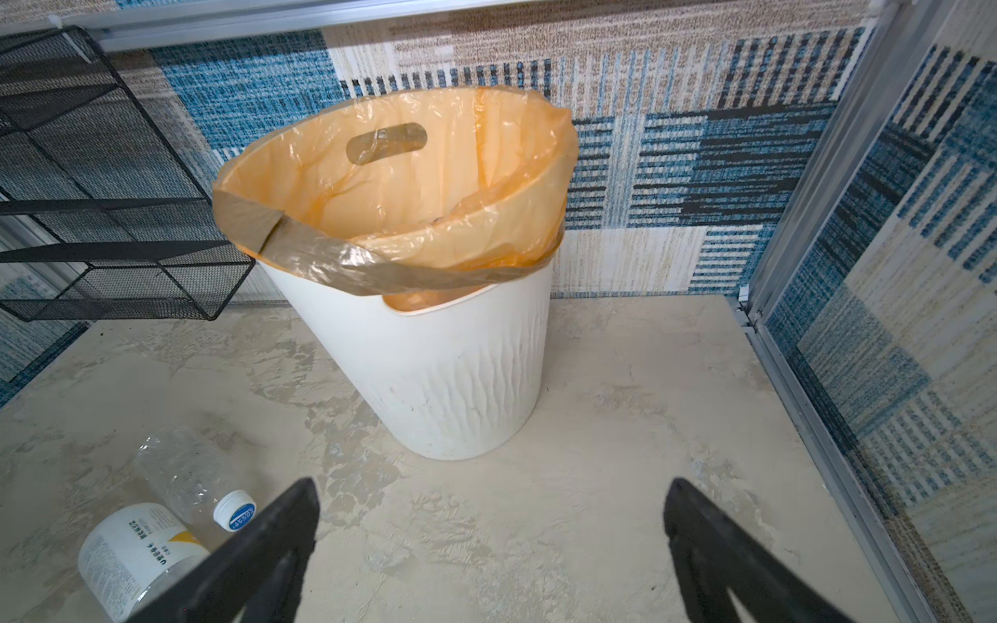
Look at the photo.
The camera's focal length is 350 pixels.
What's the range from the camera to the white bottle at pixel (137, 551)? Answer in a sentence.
The depth is 311 millimeters.
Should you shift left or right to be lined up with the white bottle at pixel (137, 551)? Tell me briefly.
From what I can see, left.
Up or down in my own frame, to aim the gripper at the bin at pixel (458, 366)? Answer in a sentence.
In the gripper frame, the vertical direction toward the bin at pixel (458, 366) is down.
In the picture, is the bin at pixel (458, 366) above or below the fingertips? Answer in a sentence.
The bin at pixel (458, 366) appears above the fingertips in the picture.
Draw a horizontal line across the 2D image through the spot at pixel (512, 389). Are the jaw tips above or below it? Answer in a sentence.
The jaw tips appear below the spot at pixel (512, 389) in the 2D image.
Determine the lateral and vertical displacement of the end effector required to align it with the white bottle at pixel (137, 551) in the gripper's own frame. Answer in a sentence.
It's 319 millimeters to the left and 232 millimeters down in the gripper's frame.
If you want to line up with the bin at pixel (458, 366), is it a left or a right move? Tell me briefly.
Looks like left.
